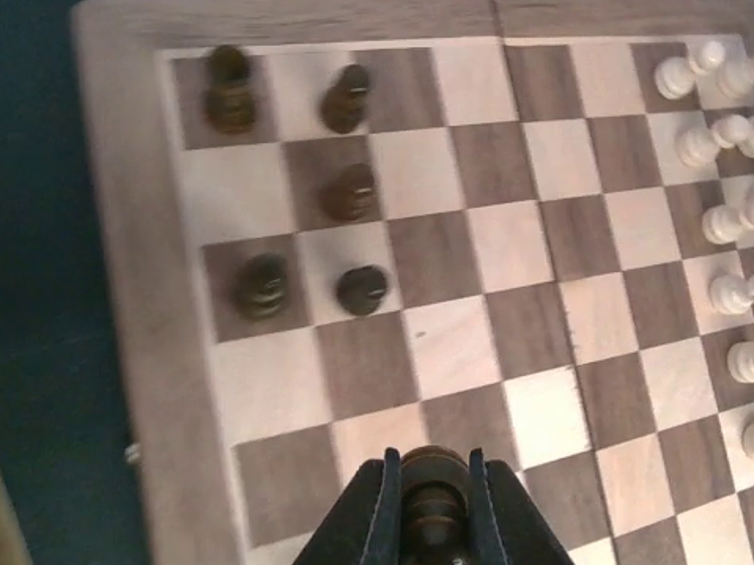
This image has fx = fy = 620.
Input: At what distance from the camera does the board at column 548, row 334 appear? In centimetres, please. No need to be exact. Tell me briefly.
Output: Roughly 22 cm.
